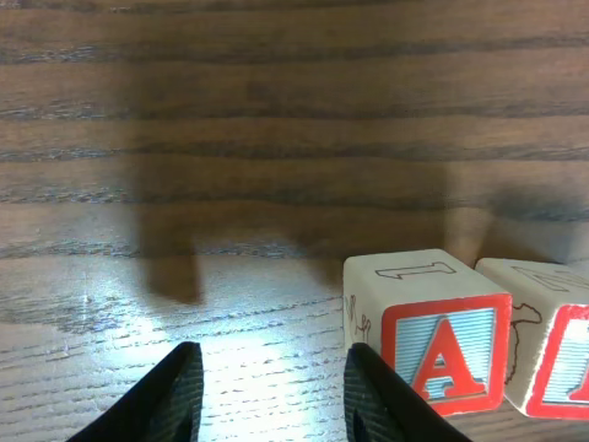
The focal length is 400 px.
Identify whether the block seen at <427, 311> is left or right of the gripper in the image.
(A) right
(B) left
(A) right

